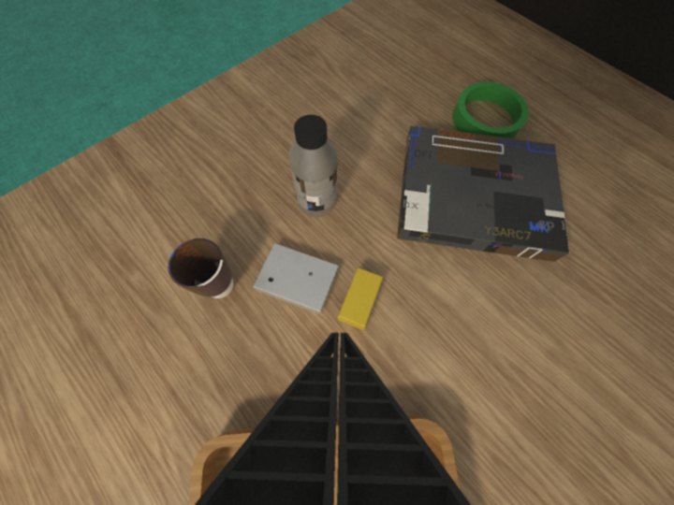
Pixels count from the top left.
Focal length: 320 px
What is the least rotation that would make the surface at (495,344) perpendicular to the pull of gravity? 0°
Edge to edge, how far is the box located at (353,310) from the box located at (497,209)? 5.9 cm
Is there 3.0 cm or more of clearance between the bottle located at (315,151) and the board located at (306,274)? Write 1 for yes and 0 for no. 1
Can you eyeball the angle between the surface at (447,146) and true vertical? 90°
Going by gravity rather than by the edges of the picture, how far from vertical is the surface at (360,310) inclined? 90°
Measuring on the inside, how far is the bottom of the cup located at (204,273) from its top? 6.6 cm
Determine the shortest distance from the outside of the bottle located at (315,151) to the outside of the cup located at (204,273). 10.4 cm
